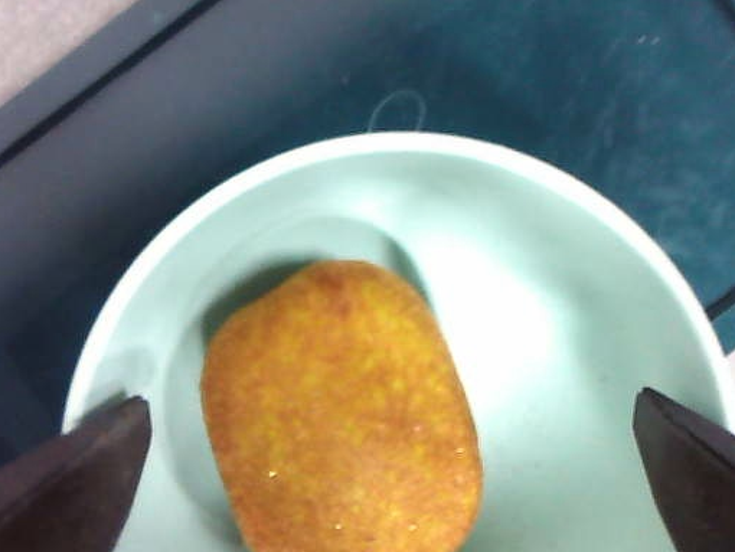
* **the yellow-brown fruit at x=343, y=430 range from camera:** 5.1 in
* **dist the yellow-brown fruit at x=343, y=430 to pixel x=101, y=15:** 5.1 in
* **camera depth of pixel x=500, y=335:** 6.7 in
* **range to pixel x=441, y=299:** 6.7 in
